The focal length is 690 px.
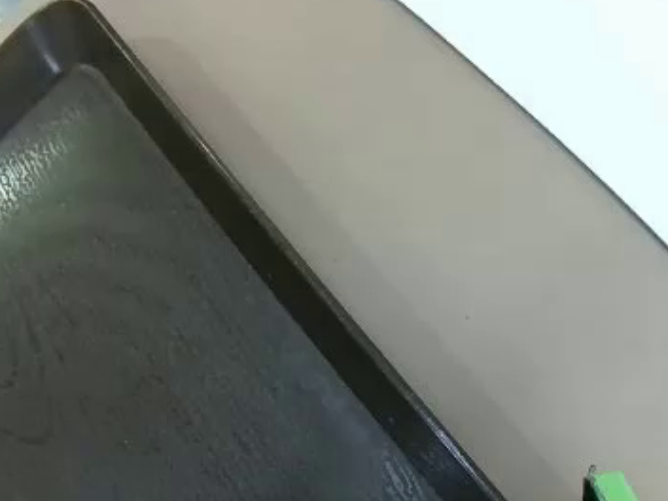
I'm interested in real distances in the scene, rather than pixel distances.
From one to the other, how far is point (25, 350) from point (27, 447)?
0.135 ft

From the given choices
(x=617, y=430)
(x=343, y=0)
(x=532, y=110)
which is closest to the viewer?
(x=617, y=430)

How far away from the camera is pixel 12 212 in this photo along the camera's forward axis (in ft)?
0.938

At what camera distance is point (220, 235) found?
262mm

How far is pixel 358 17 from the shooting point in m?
0.273

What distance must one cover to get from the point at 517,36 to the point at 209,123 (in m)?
0.130

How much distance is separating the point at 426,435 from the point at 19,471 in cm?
17.3

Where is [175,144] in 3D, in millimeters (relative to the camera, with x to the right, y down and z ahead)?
(-64, -43, 271)

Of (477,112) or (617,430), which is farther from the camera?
(477,112)

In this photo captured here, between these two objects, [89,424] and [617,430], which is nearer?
[617,430]

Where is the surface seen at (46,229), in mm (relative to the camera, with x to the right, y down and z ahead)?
(-125, -10, 280)

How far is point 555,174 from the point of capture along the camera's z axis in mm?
244

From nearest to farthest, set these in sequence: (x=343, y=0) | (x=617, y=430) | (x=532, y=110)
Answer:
1. (x=617, y=430)
2. (x=532, y=110)
3. (x=343, y=0)

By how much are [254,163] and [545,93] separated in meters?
0.117

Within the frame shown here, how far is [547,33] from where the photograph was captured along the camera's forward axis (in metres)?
0.255

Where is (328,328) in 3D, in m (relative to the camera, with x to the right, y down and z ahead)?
(-0.002, 0.027, 0.241)

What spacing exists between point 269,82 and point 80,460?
17.2 centimetres

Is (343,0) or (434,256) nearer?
(434,256)

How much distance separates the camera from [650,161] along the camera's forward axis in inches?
9.33

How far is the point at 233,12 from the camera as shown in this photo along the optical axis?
0.286m

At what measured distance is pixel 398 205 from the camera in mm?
253

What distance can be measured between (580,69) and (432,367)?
0.129m

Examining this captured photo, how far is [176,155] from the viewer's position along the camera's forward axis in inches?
10.67
